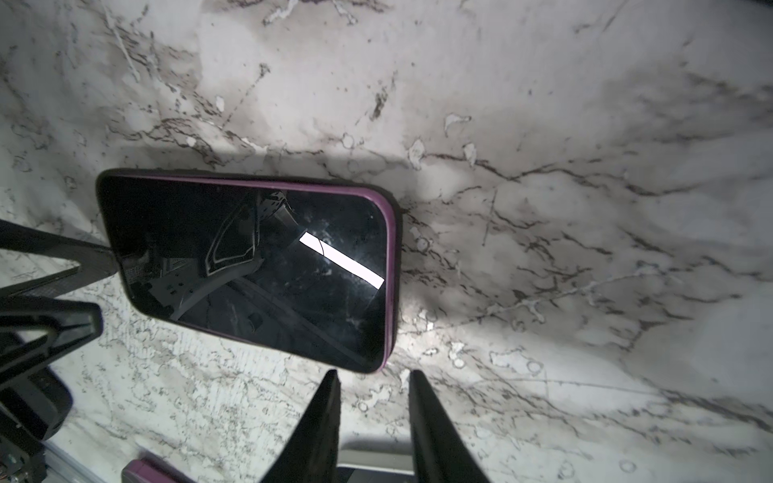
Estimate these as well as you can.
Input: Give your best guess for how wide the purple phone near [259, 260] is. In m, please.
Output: It measures about 0.07 m.
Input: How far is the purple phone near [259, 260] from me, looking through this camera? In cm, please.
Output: About 11 cm from the camera.
